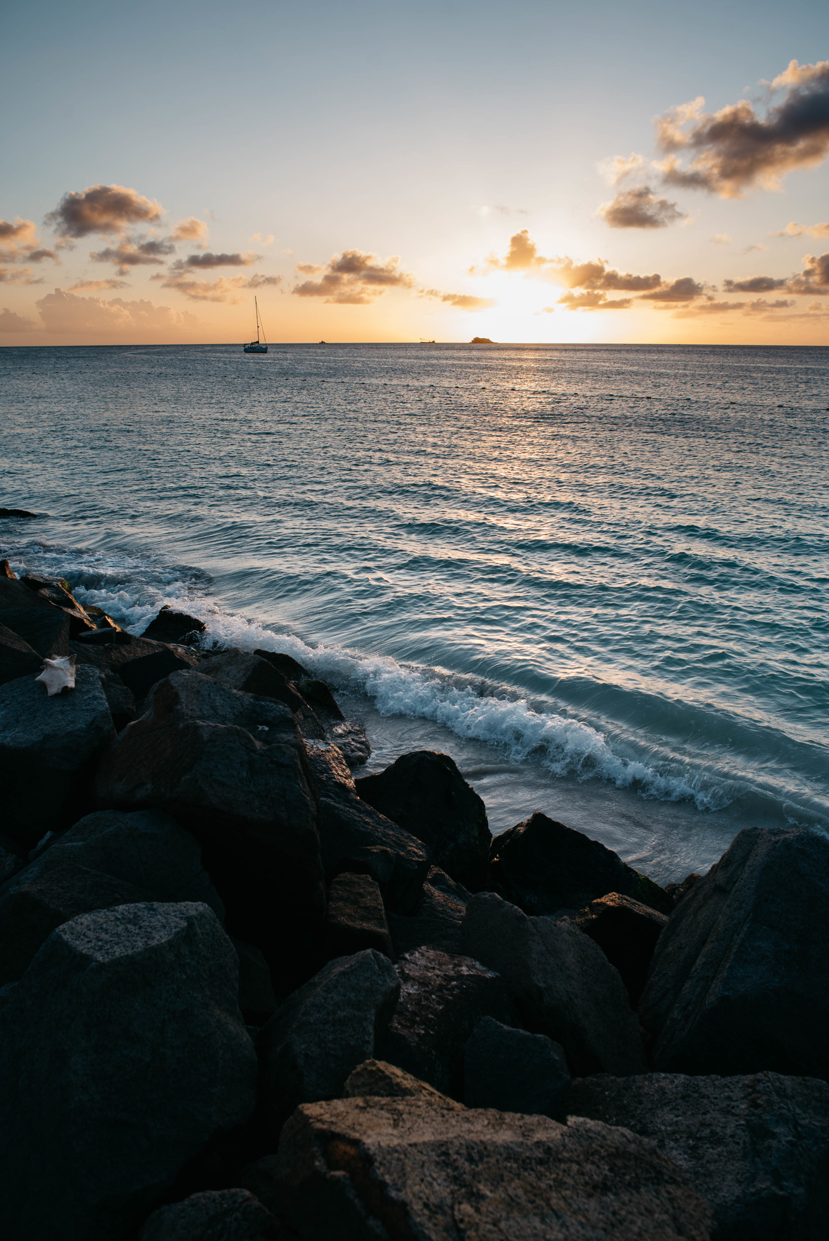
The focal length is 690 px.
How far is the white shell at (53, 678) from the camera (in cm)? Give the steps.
Endpoints: (53, 655), (53, 695)
Physical size: about 29.9 cm
Size in pixels = 695 - 655 = 40 px
Depth = focal length * physical size / size in pixels = 690 * 29.9 / 40 = 515.8 cm
